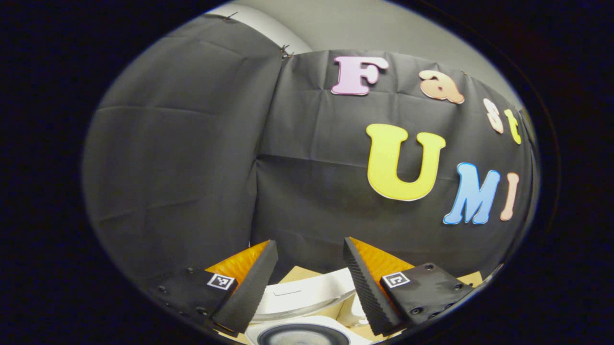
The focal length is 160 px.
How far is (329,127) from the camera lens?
2.126ft

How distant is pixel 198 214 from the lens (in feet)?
1.71

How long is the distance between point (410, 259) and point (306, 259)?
21.21 inches

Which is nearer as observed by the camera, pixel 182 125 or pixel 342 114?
pixel 182 125

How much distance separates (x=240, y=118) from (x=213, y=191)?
1.323ft

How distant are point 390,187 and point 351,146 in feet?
0.82

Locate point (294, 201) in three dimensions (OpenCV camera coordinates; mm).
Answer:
(-62, 139, 702)

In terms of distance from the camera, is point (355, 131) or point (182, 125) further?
point (355, 131)

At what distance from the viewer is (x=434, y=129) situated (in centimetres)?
46.7

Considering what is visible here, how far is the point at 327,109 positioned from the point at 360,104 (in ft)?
0.52

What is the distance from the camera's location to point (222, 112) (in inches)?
21.56

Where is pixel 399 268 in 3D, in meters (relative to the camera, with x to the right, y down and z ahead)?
(0.066, 0.076, 0.074)

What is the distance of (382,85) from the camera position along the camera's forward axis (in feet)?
1.81

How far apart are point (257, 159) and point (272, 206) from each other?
0.29 meters

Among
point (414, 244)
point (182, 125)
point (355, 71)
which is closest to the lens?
point (182, 125)

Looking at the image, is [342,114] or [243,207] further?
[243,207]

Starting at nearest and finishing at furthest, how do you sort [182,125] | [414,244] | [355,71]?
[182,125], [414,244], [355,71]

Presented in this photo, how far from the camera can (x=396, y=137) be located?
538 millimetres

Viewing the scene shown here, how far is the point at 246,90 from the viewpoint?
1.990 feet

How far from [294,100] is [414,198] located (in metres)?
0.78

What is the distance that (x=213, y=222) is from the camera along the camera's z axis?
58.5 centimetres

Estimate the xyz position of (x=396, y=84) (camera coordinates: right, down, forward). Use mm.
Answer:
(432, -501, 522)

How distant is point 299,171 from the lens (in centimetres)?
69.2
